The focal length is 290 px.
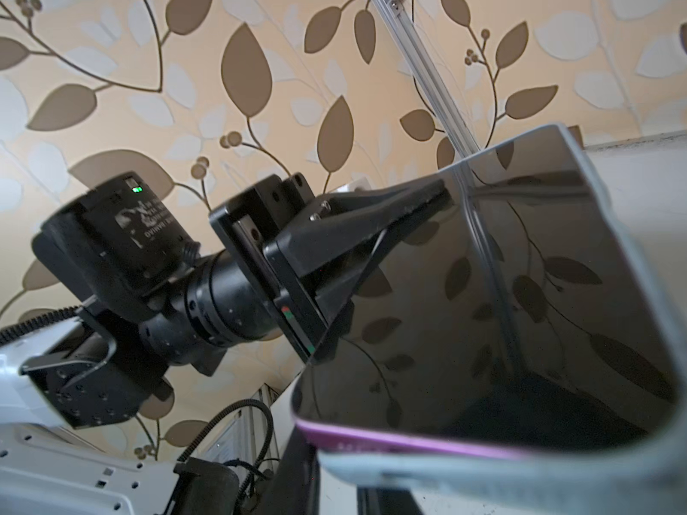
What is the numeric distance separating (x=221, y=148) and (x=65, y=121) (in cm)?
24.3

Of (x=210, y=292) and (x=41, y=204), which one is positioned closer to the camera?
(x=210, y=292)

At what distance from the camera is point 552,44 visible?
1.527 feet

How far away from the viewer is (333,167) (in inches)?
25.42

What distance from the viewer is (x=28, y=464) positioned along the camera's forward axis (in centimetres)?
26.5

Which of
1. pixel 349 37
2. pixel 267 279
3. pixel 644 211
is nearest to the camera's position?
pixel 267 279

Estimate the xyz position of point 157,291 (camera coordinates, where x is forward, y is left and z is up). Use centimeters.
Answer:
(17.8, 11.6, -2.0)

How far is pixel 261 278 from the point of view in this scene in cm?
14.5

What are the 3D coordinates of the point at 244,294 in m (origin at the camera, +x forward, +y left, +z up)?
(0.155, 0.054, -0.018)

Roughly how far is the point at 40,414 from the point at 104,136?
1.560 feet

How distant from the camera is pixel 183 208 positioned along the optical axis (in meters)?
0.551

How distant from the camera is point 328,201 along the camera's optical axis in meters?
0.166

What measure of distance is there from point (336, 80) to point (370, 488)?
69.0 cm

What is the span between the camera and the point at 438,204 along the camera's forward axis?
0.126 m

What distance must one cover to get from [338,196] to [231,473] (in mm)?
349

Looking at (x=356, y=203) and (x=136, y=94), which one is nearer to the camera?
(x=356, y=203)

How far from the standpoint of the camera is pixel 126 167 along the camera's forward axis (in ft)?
1.666

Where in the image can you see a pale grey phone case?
[496,472]
